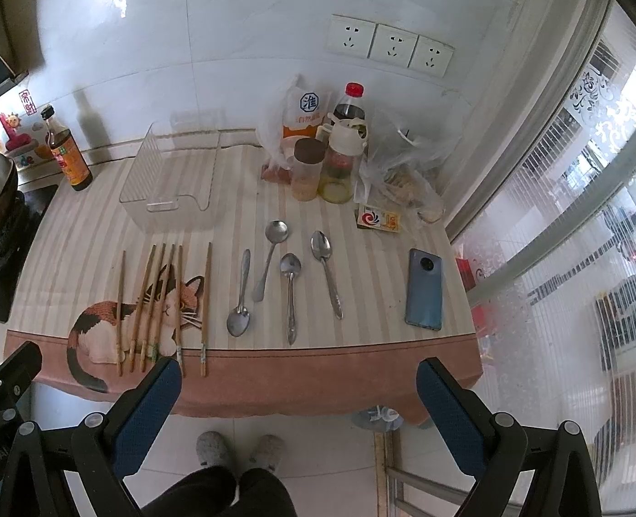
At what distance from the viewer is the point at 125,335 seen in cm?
36.8

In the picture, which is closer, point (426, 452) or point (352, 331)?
point (352, 331)

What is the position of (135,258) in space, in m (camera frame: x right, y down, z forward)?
(-0.336, -0.005, 0.440)

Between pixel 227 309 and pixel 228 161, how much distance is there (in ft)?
1.163

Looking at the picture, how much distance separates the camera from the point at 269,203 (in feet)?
1.793

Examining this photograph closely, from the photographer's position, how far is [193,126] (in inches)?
22.01

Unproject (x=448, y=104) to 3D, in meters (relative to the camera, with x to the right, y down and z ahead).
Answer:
(0.317, -0.373, 0.550)

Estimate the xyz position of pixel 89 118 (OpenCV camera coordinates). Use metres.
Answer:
(-0.539, -0.357, 0.443)

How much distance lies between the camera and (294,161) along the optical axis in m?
0.491

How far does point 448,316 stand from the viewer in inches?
18.90

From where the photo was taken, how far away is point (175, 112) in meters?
0.514

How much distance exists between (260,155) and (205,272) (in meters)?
0.319

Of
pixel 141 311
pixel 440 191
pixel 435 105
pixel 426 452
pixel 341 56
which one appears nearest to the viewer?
pixel 141 311

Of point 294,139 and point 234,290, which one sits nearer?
point 234,290

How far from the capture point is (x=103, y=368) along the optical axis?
0.331m

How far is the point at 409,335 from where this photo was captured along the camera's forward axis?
44.8 centimetres

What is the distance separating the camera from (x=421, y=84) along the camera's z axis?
1.665 ft

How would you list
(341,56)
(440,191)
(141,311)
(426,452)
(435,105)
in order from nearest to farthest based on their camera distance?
(141,311)
(341,56)
(435,105)
(440,191)
(426,452)

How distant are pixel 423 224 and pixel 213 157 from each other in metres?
0.486

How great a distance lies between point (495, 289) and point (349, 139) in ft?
1.515

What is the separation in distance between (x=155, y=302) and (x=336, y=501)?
1079 millimetres

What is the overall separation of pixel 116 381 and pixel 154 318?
4.96 inches
